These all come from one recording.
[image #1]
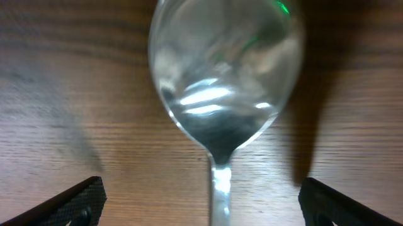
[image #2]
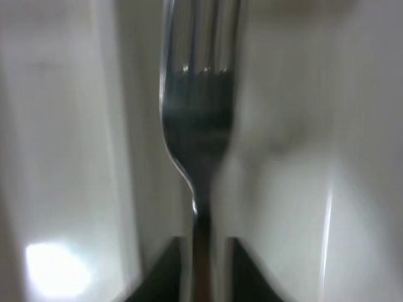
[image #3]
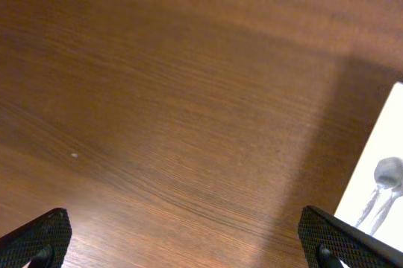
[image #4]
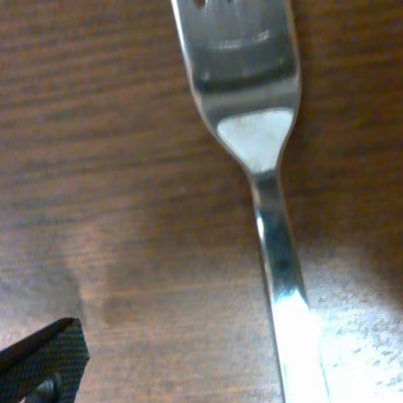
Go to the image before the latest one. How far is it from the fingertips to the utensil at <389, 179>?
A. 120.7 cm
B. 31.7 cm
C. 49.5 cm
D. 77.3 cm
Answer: B
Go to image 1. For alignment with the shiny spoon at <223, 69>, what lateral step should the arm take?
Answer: right 0.8 cm
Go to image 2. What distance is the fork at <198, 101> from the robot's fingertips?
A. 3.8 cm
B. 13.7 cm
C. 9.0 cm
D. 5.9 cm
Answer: D
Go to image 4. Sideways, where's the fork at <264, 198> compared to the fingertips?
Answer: right 0.2 cm
